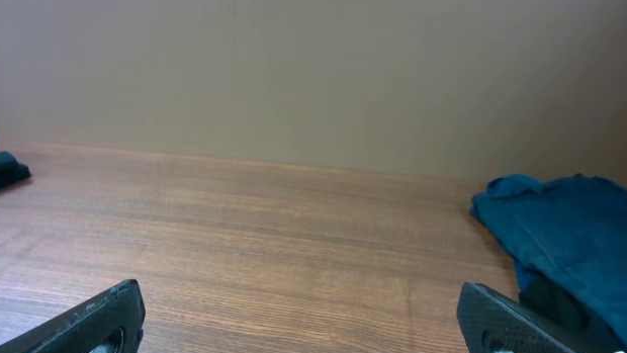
The distance between the lens and the point at <264, 41> is 0.545 m.
Of the point at <498, 216> and the point at <214, 148>, nearest the camera position is the point at <498, 216>.
The plain beige wall at <311, 78> appears at a camera distance of 0.563 m.
Along the camera's viewing axis, the point at <13, 165> is 0.515 m out.
The distance between the lens and the point at <295, 79> is 0.567 m.
The real-world distance between the point at <13, 165> and the plain beige wall at <311, 78> is approximately 0.505 m.
The point at <340, 63> appears at a camera distance of 0.547 m.
